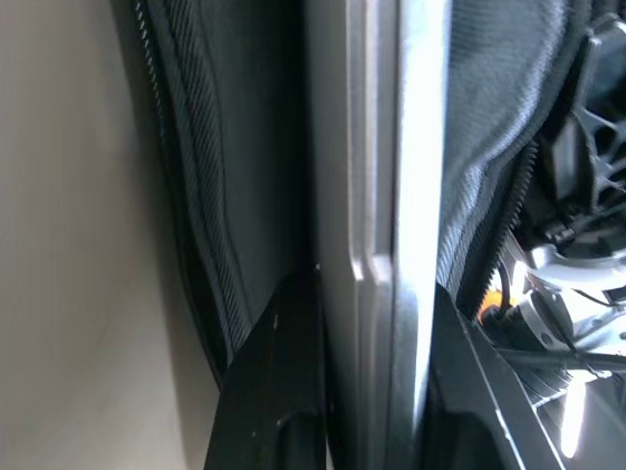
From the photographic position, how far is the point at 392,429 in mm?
62

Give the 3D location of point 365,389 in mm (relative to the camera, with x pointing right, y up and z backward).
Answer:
(7, -21, -61)

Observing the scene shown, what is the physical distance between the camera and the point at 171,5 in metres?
0.066

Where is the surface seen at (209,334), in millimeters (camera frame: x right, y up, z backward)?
(-23, -22, -97)

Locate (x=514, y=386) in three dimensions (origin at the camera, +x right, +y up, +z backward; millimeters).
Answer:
(29, -22, -62)

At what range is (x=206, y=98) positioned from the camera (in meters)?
0.072

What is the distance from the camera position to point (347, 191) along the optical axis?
0.184ft

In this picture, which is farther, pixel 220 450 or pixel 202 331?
pixel 202 331

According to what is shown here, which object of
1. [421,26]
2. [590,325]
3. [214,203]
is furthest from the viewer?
[590,325]

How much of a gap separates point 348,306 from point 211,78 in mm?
42

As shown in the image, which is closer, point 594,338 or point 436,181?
point 436,181

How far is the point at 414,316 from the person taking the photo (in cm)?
5.8

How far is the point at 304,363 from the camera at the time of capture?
62mm

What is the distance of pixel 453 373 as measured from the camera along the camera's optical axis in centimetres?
6.1

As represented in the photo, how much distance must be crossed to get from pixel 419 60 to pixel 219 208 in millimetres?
45

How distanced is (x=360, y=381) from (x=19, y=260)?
0.060 meters

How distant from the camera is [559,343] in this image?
250mm

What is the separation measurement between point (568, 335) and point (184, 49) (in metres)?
0.245

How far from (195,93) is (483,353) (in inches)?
2.42

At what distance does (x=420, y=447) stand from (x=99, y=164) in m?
0.070

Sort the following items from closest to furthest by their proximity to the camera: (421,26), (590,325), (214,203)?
(421,26) < (214,203) < (590,325)

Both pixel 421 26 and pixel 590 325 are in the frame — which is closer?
pixel 421 26

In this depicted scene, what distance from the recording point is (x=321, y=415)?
0.187 feet
